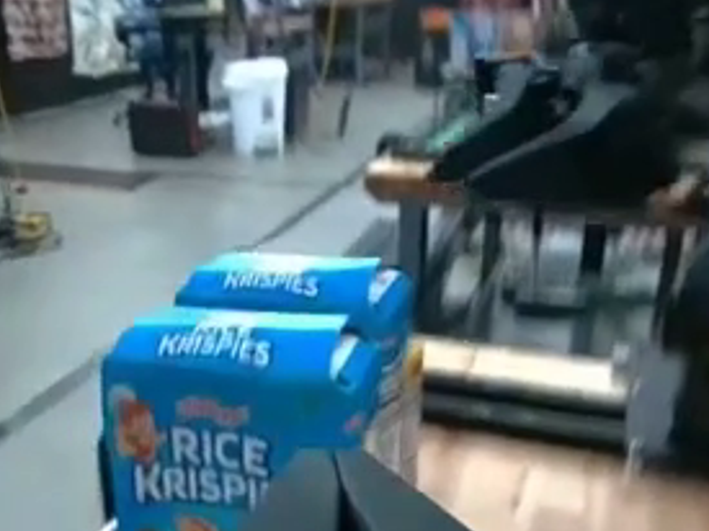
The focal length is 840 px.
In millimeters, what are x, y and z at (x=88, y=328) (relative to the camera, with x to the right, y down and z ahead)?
(-1087, 257, 3313)

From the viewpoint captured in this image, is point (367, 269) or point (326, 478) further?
point (367, 269)

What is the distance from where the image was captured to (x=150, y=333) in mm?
237

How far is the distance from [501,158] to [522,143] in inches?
1.57

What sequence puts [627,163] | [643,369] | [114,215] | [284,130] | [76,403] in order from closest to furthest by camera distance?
[627,163] < [643,369] < [76,403] < [114,215] < [284,130]

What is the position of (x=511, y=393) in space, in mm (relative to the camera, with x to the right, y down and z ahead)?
(142, 118, 776)

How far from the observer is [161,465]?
239mm

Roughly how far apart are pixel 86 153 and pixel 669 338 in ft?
18.536

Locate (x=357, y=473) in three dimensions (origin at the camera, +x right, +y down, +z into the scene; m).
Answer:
(0.000, 0.024, 0.095)

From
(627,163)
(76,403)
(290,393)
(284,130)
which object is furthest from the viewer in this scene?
(284,130)

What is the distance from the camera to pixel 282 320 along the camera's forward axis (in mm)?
238

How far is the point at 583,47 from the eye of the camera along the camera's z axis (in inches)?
17.96

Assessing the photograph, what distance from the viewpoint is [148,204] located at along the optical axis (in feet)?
16.863

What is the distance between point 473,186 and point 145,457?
0.213 m

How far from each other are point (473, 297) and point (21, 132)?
404.9 centimetres

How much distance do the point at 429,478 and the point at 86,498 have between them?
175.3 cm

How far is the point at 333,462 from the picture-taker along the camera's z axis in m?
0.098

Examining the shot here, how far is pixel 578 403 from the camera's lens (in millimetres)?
757

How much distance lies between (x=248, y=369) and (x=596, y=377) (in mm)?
657

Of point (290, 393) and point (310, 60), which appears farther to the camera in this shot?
point (310, 60)

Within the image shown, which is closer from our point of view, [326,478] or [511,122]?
[326,478]

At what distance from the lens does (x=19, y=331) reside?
326.3 centimetres

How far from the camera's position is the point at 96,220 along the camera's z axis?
481.6cm
